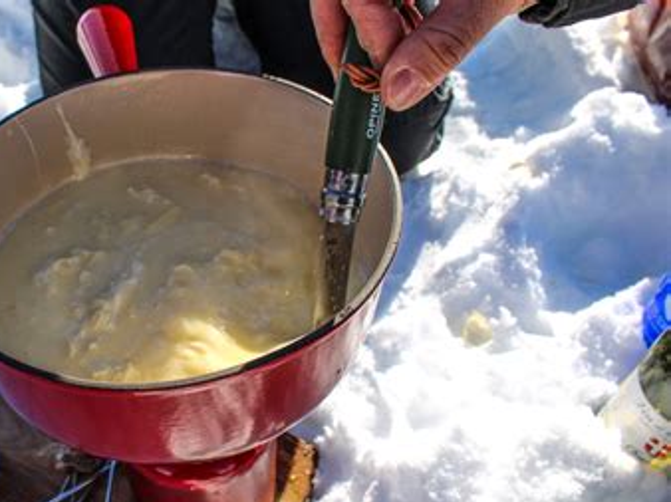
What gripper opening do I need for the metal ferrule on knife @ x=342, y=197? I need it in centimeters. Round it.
2
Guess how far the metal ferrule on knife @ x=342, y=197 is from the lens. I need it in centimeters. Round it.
55
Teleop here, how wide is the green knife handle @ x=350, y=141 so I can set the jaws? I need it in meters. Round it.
0.02
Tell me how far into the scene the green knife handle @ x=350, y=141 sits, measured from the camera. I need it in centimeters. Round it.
54
